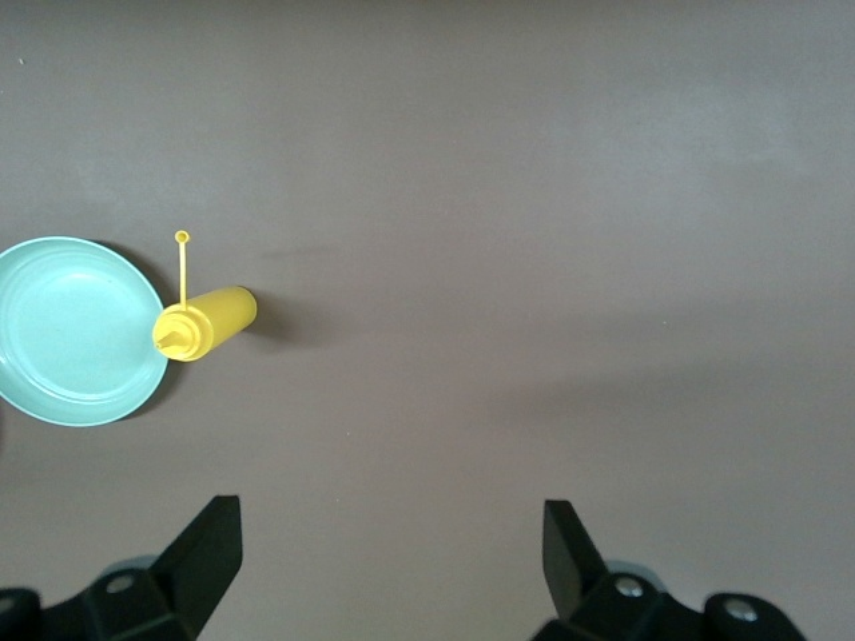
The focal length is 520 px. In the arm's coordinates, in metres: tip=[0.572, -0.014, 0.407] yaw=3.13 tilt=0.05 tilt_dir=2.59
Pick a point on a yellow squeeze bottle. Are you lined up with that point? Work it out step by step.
Yellow squeeze bottle: pixel (194, 326)
Going straight down, the gripper lands at: (401, 324)
Offset right in the image ≈ -0.162 m
Offset up in the image ≈ 0.023 m
Image right, in the arm's axes = (cos(yaw), sin(yaw)) = (cos(3.13), sin(3.13)) = (-1.000, 0.012)
Image up, in the arm's axes = (-sin(yaw), cos(yaw)) = (-0.012, -1.000)
Move = offset right × image right + offset up × image up = -0.162 × (-1.000, 0.012) + 0.023 × (-0.012, -1.000) = (0.162, -0.025) m
Target = tip + move = (0.572, -0.014) + (0.162, -0.025) = (0.734, -0.039) m
Length of the move = √(0.162² + (-0.025)²) = 0.164 m
Lined up (within 0.02 m)? 0.164 ≥ 0.02, so no
